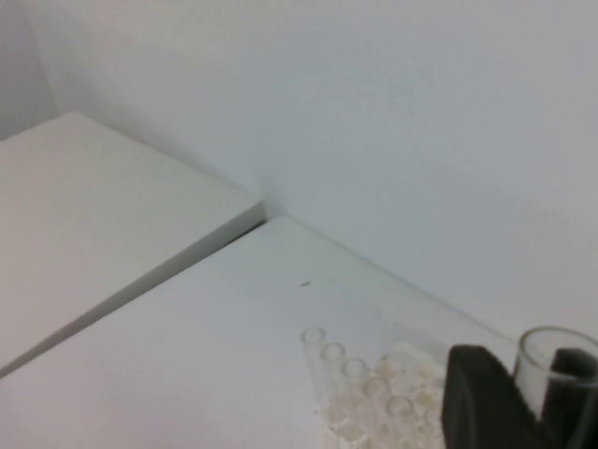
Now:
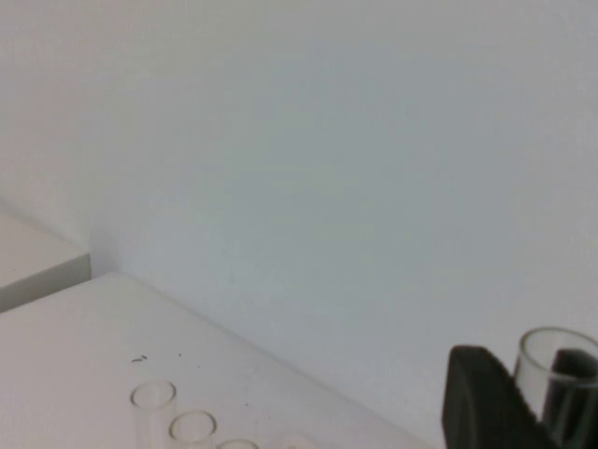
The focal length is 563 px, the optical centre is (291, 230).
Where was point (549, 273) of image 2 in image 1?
out of view
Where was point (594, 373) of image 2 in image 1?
on the gripper
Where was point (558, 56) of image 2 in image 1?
out of view
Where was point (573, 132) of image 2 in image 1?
out of view
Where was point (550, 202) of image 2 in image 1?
out of view
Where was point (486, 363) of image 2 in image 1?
on the gripper
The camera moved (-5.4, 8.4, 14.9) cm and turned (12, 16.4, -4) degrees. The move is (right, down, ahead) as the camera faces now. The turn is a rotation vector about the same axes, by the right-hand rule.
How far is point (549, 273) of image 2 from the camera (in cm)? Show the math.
In image 1: out of view, so can't triangulate
Depth ≈ 31.6 cm
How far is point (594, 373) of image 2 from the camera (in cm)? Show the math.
In image 1: it moves with the camera, so can't triangulate
Depth ≈ 10.0 cm
